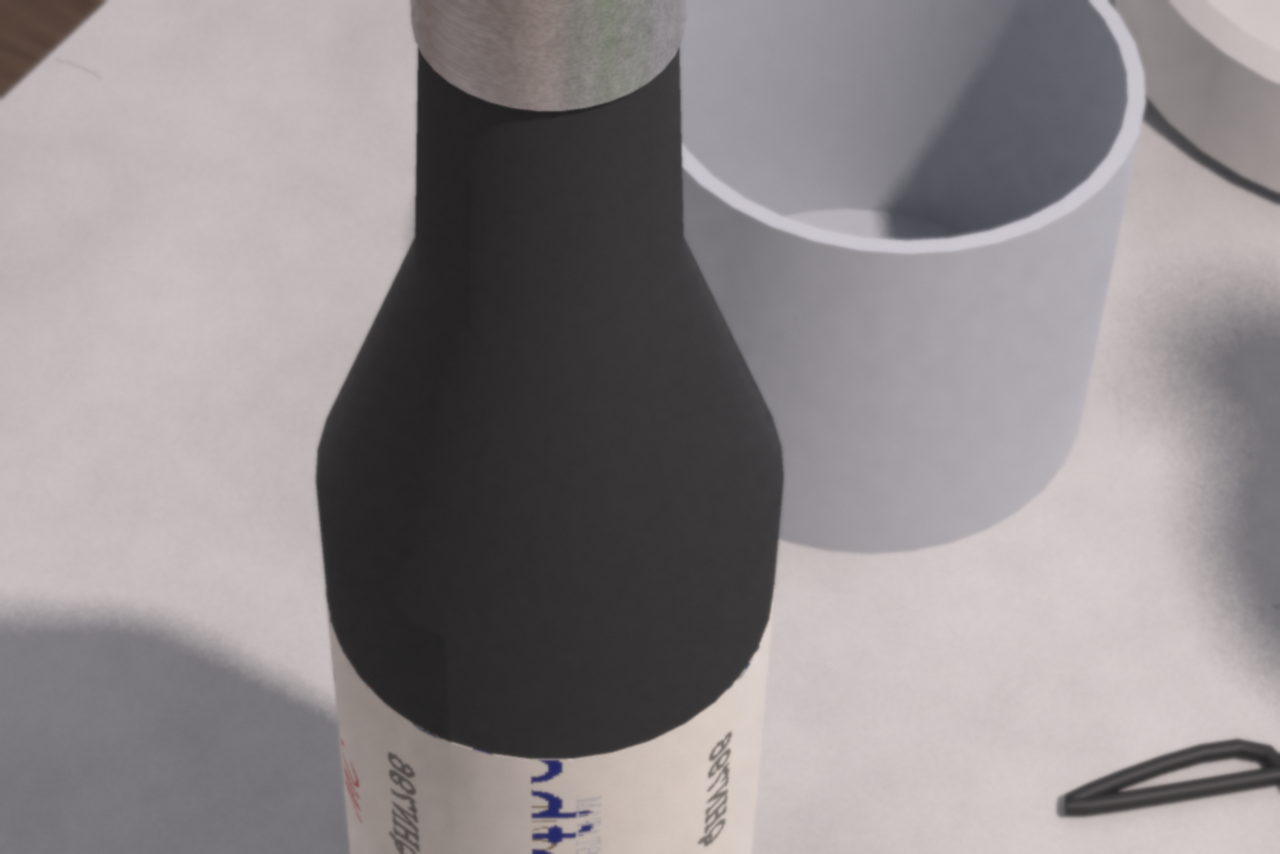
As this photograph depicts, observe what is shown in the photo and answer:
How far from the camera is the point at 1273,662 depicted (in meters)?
0.54

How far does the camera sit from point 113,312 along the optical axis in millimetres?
590

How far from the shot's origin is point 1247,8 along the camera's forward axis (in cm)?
60.2

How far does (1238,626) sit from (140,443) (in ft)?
0.68

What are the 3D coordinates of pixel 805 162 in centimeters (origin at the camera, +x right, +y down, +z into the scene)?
(3.3, -5.2, 59.5)

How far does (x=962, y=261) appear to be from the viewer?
497 millimetres

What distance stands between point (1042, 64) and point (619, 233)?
0.24 m

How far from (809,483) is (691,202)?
62 mm

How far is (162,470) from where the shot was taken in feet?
1.85

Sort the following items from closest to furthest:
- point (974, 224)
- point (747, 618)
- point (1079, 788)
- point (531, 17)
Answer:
point (531, 17), point (747, 618), point (1079, 788), point (974, 224)

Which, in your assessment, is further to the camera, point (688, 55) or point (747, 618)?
point (688, 55)

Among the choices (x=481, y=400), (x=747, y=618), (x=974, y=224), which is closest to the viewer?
(x=481, y=400)

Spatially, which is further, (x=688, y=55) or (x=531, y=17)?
(x=688, y=55)

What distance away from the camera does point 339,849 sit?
511mm

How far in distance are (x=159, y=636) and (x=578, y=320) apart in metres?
0.22

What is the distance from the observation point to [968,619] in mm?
545

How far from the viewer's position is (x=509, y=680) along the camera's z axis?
0.37 m

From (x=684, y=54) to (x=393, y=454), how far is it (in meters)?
0.20

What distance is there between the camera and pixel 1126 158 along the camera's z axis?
1.674 feet

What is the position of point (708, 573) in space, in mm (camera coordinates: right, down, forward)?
(8, 18, 371)

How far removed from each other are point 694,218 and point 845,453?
5.3 centimetres

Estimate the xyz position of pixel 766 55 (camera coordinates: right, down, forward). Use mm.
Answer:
(24, -70, 569)
